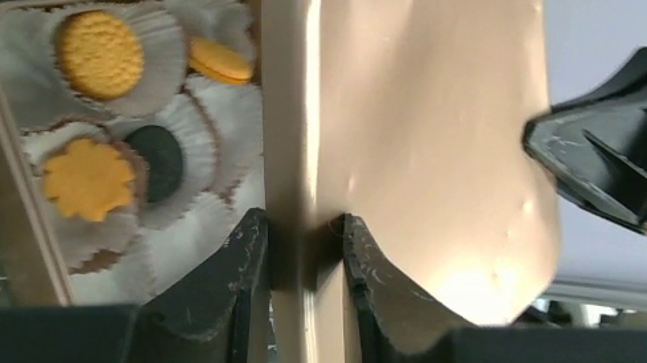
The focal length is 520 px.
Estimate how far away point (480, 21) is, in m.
0.196
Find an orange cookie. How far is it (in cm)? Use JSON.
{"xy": [89, 180], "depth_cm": 26.8}
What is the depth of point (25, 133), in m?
0.240
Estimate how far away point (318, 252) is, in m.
0.132
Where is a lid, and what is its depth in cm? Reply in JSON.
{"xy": [403, 66], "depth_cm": 15.9}
